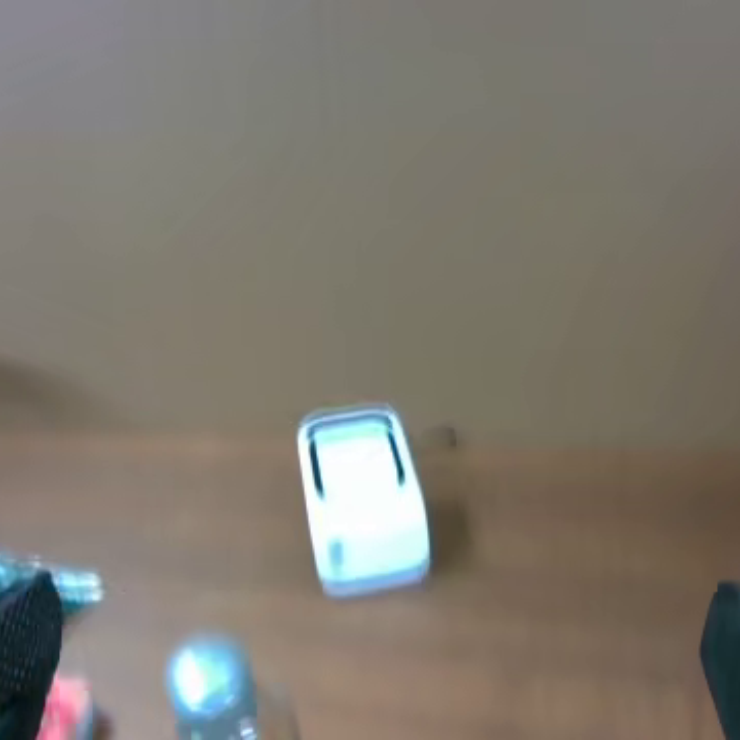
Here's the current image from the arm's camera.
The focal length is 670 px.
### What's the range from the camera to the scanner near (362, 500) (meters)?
approx. 0.515 meters

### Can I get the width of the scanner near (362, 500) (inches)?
approx. 3.6 inches

